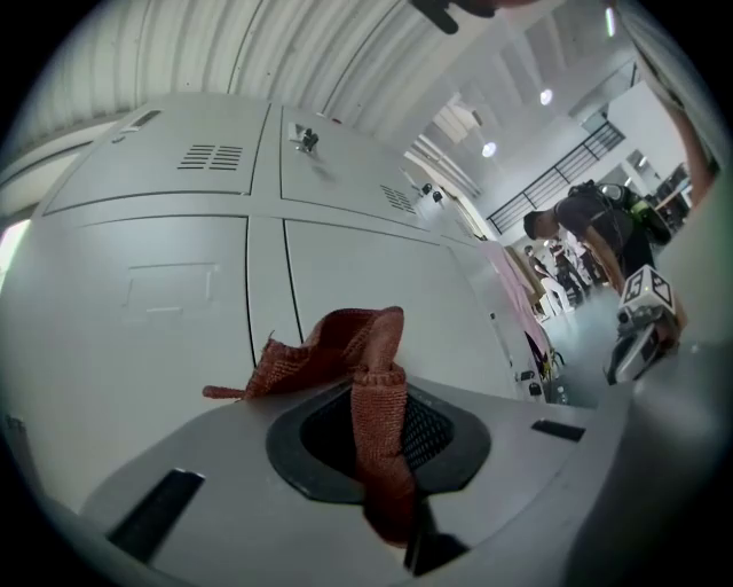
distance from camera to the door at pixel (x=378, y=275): 0.169 m.
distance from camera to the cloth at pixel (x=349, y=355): 0.099 m.
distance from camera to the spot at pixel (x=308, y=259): 0.135 m.
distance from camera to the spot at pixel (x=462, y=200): 4.716 m.
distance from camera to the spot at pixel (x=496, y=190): 4.251 m.
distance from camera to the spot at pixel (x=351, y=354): 0.099 m.
